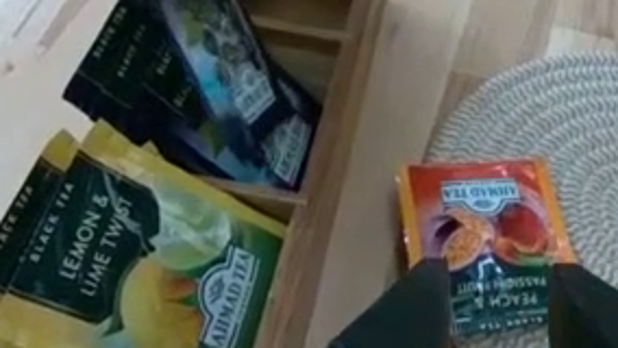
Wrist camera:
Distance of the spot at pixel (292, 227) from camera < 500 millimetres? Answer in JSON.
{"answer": true}
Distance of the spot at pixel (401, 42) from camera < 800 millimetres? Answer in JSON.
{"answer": true}
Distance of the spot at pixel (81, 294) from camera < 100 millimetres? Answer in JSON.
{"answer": false}
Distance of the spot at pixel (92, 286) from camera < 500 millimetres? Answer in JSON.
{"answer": true}
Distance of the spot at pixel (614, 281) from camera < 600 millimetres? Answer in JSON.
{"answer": true}
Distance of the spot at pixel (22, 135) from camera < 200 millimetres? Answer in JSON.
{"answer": false}
